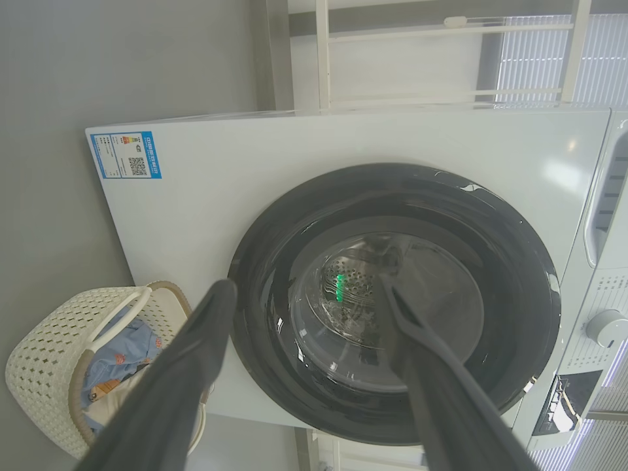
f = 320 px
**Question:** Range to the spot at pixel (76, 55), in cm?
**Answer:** 48

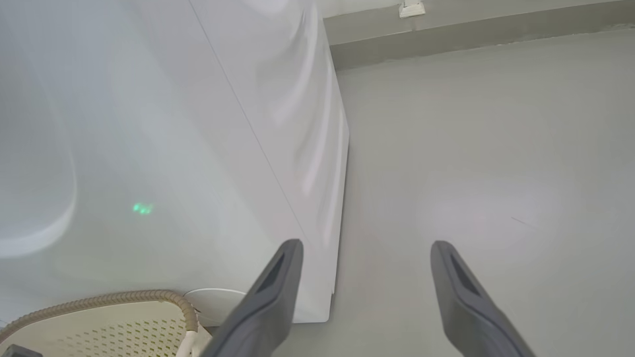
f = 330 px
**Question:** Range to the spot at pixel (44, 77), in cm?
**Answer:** 20

